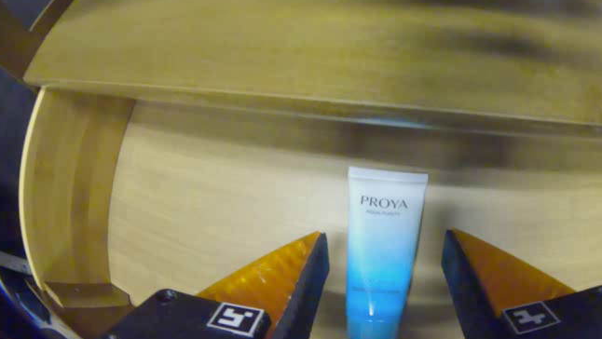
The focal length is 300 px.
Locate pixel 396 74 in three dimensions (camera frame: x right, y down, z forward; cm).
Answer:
(2.5, -3.0, 7.5)

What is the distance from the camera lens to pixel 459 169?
6.44 inches

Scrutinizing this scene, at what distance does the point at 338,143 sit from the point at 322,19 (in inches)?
4.41

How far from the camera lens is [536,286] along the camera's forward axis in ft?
0.238

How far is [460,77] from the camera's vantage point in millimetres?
69

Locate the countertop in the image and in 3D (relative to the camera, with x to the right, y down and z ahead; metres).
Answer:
(380, 21), at (0.023, -0.053, 0.081)

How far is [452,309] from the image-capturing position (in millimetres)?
150

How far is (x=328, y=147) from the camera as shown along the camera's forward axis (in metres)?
0.192

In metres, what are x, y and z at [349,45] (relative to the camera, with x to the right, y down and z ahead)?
(0.013, -0.042, 0.082)

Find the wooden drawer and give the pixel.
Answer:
(73, 189)

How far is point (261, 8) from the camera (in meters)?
0.096

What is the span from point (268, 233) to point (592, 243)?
0.706 ft

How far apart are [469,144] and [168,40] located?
7.02 inches

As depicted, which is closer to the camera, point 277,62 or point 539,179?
point 277,62

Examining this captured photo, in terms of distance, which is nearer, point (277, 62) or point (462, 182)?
point (277, 62)

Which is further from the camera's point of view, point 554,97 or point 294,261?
point 294,261

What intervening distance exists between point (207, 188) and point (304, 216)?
76mm

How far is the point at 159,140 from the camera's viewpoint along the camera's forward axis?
0.779 feet

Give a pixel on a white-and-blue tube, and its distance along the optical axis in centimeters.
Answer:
(380, 253), 15.7 centimeters

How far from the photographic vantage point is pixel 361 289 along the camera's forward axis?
15.7 cm
